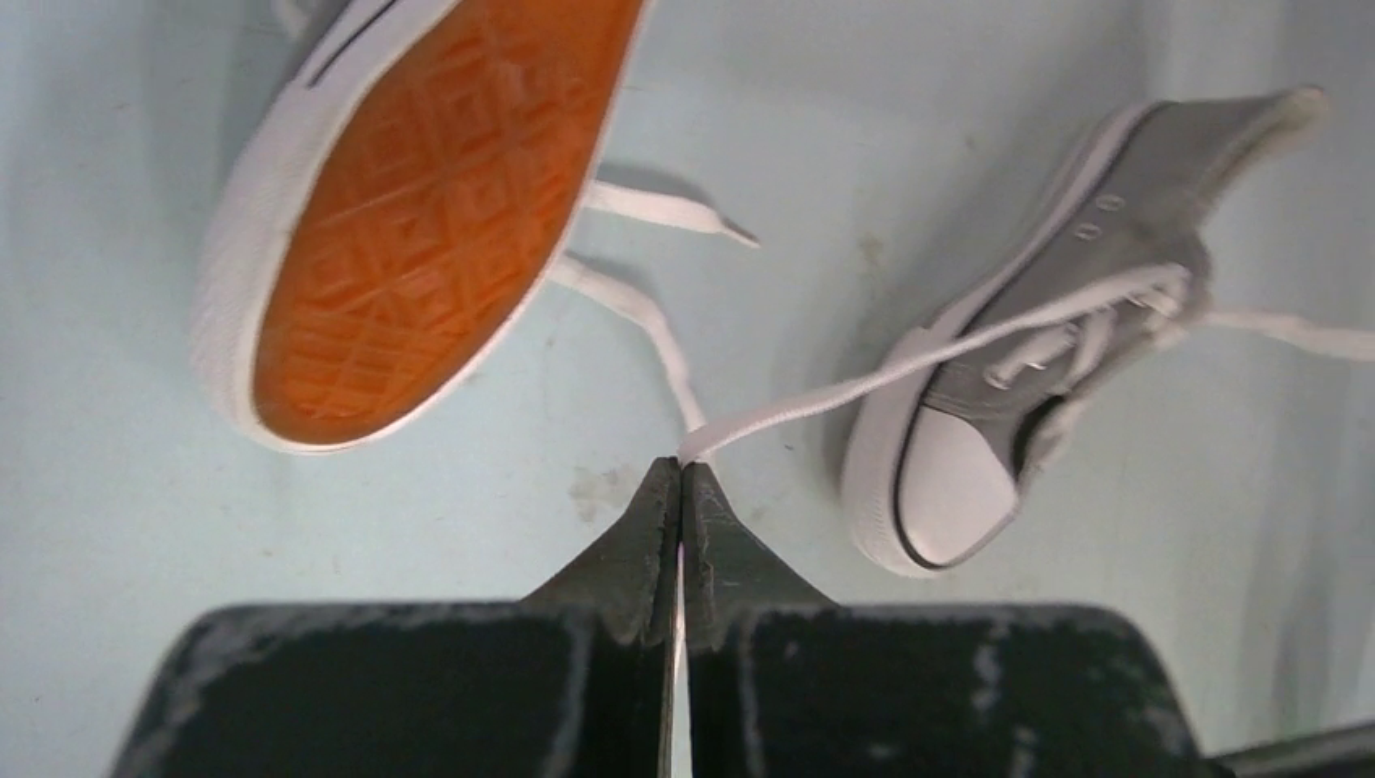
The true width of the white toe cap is 4.4 centimetres.
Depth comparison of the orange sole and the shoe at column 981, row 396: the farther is the shoe.
